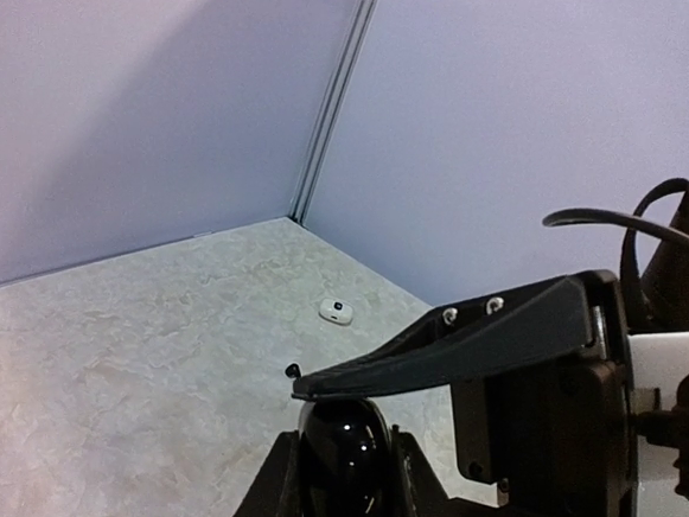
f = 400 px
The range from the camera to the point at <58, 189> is 45 cm.
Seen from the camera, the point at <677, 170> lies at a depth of 52 cm.
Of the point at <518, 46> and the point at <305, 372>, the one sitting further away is the point at <518, 46>.
